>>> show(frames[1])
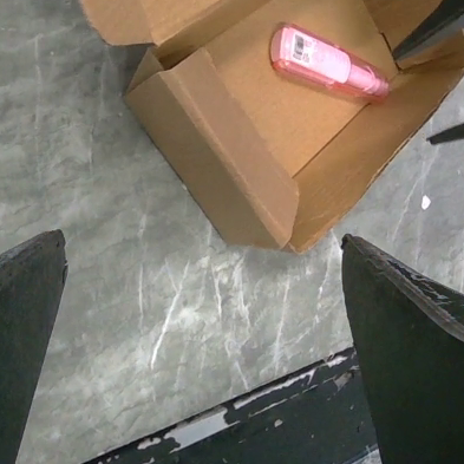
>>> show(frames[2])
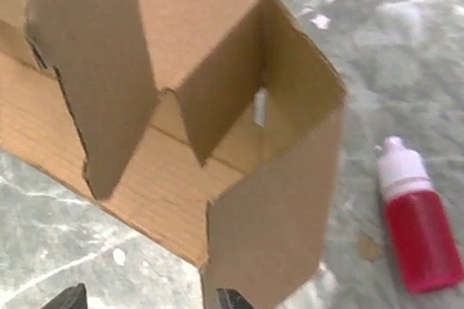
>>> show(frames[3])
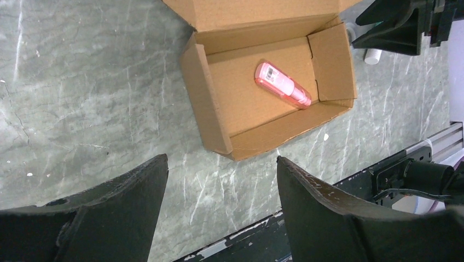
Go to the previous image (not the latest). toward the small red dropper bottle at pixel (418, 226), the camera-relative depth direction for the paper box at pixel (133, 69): farther
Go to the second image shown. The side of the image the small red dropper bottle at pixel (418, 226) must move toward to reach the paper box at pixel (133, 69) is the left.
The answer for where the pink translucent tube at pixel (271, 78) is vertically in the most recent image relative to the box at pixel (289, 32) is down.
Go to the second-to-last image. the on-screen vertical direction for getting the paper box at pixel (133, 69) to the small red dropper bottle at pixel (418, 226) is down
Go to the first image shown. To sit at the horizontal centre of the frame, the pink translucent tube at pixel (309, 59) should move left.
